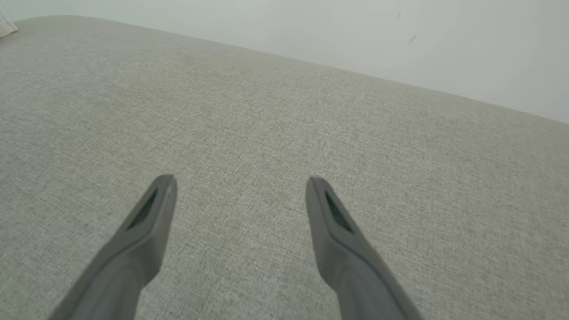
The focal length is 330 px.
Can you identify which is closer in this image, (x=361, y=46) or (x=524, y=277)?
(x=524, y=277)

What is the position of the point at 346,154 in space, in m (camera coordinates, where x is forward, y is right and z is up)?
(0.231, 0.041, 0.004)

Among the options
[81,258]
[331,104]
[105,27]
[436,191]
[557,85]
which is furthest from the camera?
[557,85]

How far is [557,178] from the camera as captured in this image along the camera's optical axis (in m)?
0.24

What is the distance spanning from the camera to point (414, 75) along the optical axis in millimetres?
554

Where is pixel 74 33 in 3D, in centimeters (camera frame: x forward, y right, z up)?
(37.5, -26.3, 15.8)

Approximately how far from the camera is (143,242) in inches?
2.98

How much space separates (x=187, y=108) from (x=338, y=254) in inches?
7.93

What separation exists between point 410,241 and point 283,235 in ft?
0.22

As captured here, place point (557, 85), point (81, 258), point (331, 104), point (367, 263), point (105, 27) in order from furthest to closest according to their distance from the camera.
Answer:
point (557, 85) > point (105, 27) > point (331, 104) > point (81, 258) > point (367, 263)

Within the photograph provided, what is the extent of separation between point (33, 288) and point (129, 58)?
0.819 feet

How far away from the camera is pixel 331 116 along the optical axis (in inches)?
10.58

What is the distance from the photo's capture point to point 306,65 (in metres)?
0.36

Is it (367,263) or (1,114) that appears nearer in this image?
(367,263)

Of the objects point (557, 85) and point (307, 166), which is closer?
point (307, 166)

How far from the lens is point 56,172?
0.19 metres

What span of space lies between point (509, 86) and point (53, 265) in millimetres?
597

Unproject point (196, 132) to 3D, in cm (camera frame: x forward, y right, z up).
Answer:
(23.1, -6.3, 2.0)

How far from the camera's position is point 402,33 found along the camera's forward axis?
523mm

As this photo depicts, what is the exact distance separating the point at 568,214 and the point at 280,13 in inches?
19.17

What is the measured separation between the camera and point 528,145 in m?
0.28

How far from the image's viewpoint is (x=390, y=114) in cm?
28.4

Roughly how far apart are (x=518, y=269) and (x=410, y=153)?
3.58 inches
